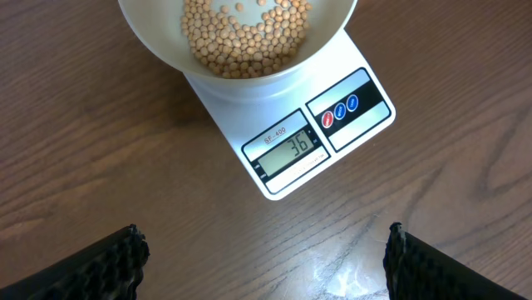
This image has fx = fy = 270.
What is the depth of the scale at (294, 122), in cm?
25.5
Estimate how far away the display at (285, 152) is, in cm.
25.0
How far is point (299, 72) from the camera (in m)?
0.248
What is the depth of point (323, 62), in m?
0.254
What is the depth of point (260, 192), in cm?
26.8
